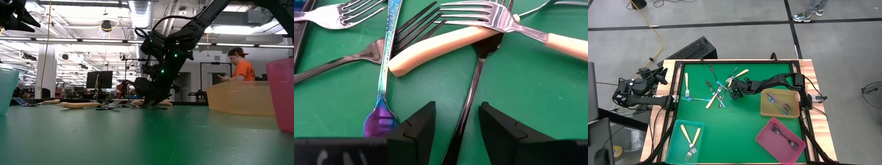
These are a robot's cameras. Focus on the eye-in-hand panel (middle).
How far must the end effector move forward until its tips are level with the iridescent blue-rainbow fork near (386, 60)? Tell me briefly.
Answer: About 0.6 inches.
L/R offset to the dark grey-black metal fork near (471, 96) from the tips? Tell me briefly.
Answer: 0.4 inches right, roughly.
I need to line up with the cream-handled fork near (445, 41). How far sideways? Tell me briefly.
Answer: Probably 0.3 inches left.
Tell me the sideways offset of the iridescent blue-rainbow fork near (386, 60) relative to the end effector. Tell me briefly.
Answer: Around 2.1 inches left.
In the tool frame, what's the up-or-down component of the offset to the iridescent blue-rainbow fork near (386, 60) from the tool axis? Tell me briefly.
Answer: About 1.3 inches up.
